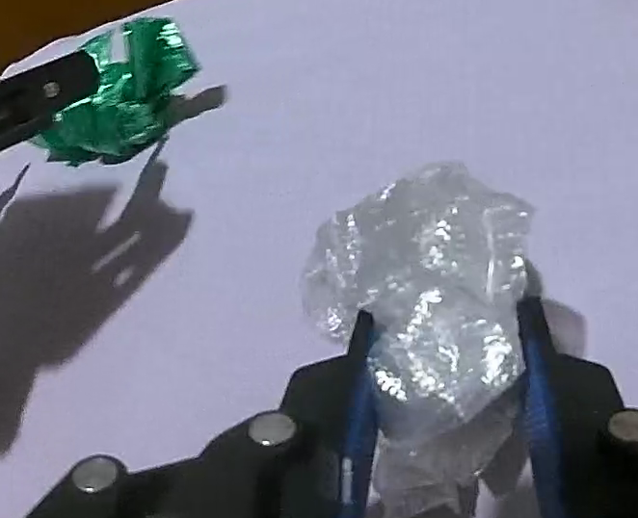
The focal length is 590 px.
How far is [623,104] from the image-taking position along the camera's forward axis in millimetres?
167

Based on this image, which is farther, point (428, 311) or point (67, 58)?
point (67, 58)

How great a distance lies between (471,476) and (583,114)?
0.120 meters

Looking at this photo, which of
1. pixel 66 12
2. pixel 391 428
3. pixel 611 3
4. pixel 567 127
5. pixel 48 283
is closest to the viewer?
pixel 391 428

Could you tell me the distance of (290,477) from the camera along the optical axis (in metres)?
0.079

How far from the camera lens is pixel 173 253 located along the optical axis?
212 millimetres

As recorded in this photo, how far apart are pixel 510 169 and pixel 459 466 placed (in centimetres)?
9.4

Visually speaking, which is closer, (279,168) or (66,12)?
(279,168)

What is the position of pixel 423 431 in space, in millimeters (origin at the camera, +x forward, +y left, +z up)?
(112, -19, -35)

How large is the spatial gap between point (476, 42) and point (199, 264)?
0.442ft

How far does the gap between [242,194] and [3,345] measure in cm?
12.5

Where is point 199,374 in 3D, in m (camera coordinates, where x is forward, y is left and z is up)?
(0.176, 0.037, -0.035)

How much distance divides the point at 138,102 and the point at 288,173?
0.284 ft

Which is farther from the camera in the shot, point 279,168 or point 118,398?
point 279,168

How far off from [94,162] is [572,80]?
0.220 meters

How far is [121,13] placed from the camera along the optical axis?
1.064 m

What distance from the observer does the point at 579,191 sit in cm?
15.6

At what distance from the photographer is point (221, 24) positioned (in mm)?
309

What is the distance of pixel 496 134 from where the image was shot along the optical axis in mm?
182

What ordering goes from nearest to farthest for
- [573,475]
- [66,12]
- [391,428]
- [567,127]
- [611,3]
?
1. [573,475]
2. [391,428]
3. [567,127]
4. [611,3]
5. [66,12]

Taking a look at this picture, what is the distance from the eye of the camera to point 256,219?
0.205 m

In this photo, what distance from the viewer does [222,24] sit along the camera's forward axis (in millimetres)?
308

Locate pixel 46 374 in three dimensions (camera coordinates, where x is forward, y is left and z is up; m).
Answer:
(0.204, 0.104, -0.045)
